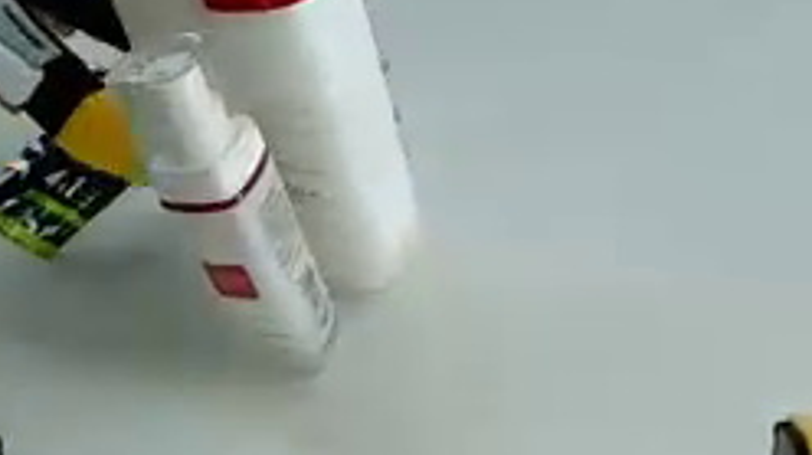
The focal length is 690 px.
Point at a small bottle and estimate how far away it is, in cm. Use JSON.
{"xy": [214, 181], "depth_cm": 17.7}
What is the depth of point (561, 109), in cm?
31.6
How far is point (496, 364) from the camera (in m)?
0.212
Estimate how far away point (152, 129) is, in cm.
17.2
